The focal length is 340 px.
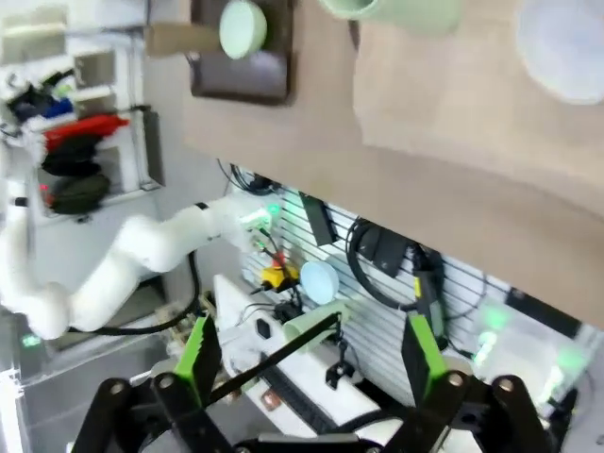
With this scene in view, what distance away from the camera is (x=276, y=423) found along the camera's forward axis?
1.314 m

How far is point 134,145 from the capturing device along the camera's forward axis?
3.719 m

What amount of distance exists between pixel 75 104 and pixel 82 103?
0.083 meters

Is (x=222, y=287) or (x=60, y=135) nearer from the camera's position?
(x=222, y=287)

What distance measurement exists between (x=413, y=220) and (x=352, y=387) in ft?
1.903

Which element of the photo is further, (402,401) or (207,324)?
(402,401)

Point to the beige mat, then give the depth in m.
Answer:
[453,105], 0.362 m

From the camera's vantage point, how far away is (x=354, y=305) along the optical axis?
0.837 metres

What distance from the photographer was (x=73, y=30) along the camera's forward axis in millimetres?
2541

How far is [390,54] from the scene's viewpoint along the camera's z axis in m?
0.396

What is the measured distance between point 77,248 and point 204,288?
1.698 metres

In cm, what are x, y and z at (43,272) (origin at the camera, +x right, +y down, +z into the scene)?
(-319.3, 46.9, 328.0)

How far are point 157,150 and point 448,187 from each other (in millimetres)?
3855

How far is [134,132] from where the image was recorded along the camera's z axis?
3.652m

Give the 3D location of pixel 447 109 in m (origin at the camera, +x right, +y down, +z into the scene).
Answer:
(0.168, -0.147, 0.367)

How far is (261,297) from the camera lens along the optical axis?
1100mm

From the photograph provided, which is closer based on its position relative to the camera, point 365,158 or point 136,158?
point 365,158

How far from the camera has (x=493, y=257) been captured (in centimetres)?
39.5
